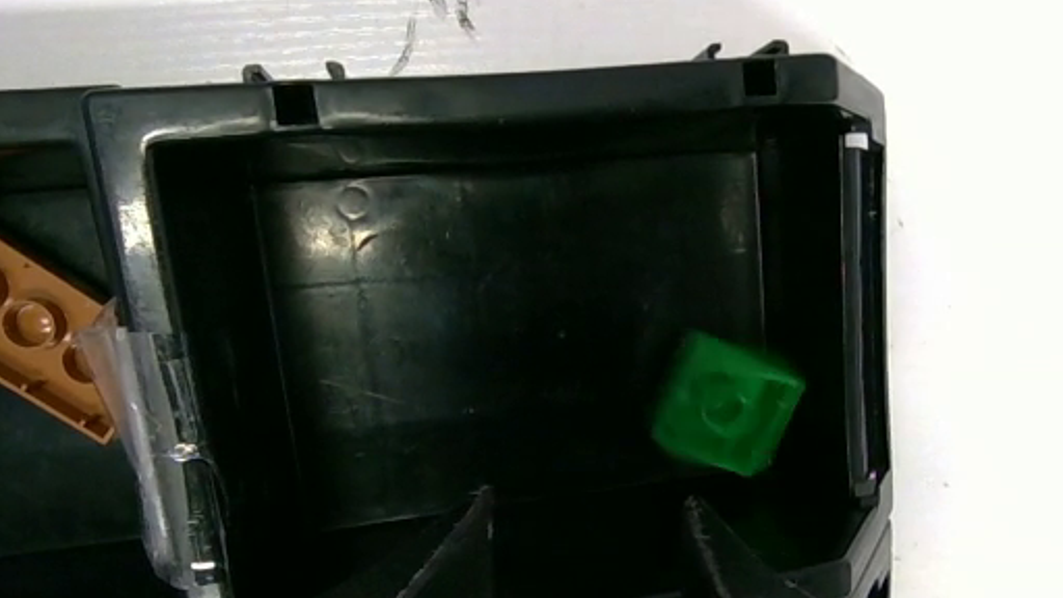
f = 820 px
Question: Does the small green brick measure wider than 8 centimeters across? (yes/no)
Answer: no

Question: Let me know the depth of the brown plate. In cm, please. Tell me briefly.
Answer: Looks like 20.9 centimeters.

